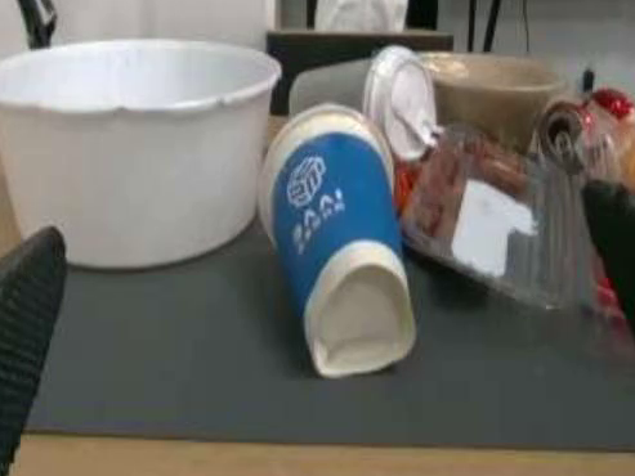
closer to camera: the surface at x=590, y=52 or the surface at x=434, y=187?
The surface at x=434, y=187
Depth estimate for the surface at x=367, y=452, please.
28.3 cm
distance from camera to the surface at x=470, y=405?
31.0 cm
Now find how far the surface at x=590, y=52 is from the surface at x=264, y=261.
289.4 cm
